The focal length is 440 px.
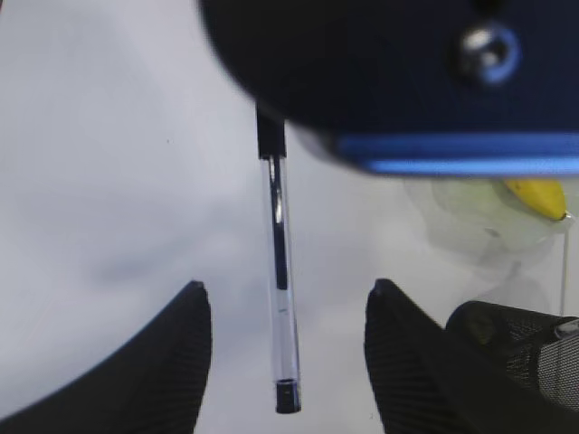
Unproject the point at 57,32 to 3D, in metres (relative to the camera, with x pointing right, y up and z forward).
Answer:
(-0.172, 0.124, 0.330)

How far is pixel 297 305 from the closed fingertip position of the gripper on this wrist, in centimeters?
26.7

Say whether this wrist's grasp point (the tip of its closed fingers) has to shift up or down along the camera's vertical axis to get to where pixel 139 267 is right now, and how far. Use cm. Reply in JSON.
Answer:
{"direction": "down", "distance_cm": 2.6}

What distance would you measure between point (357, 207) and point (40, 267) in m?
0.260

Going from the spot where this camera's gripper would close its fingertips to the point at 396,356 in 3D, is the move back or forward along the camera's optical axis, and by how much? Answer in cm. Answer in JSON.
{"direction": "back", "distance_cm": 2.8}

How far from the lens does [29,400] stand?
0.994ft

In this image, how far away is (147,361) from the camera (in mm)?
79

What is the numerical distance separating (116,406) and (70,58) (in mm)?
329

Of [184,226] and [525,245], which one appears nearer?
[184,226]

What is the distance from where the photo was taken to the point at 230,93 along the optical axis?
375mm

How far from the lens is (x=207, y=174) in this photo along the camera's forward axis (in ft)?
1.187

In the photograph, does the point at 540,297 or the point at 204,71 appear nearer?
the point at 204,71

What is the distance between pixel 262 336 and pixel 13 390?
0.581ft

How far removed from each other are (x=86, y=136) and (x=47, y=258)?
92mm

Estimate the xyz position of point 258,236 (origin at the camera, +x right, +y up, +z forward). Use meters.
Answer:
(-0.028, -0.031, 0.373)

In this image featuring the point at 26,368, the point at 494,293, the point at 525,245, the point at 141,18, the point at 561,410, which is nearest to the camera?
the point at 561,410

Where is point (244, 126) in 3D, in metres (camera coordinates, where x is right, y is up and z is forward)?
(-0.040, 0.062, 0.377)

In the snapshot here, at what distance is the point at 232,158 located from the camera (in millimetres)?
371

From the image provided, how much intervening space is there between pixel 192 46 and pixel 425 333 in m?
0.335

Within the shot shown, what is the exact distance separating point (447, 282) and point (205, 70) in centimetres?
30.3

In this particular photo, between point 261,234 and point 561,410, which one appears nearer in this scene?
point 561,410

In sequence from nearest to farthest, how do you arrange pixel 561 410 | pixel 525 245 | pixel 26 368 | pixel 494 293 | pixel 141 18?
pixel 561 410, pixel 26 368, pixel 141 18, pixel 525 245, pixel 494 293

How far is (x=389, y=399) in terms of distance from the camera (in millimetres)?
100

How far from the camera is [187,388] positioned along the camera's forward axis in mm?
95

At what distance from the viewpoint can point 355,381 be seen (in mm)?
394

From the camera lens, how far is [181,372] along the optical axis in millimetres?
89

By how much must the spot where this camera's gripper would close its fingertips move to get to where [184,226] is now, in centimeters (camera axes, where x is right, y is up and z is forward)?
(-8.4, 0.4, 23.0)
